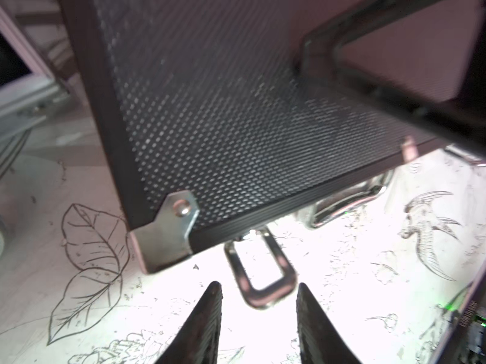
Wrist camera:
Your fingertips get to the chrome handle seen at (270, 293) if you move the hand 0.00 m to the right, 0.01 m up and 0.01 m back.
